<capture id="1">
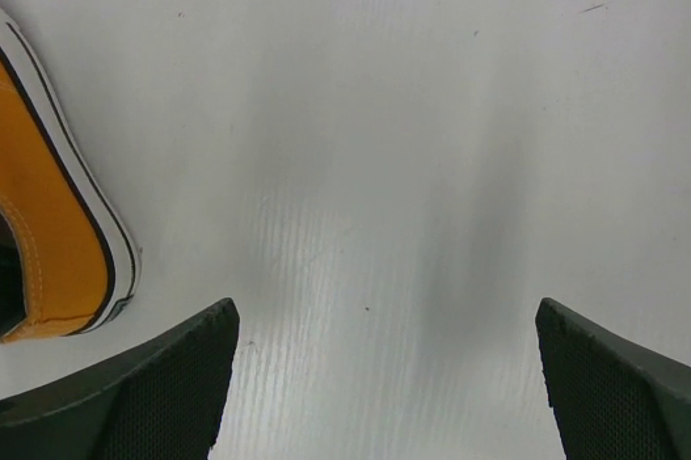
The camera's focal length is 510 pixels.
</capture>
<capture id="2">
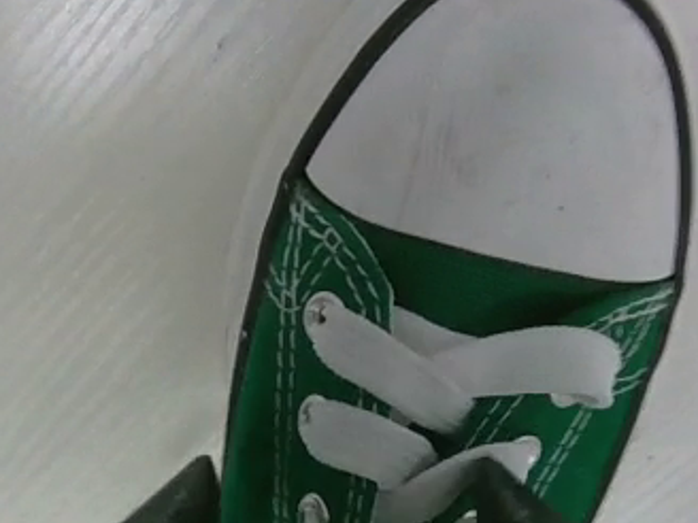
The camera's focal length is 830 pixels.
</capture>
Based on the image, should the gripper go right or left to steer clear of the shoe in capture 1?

right

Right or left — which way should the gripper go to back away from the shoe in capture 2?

left

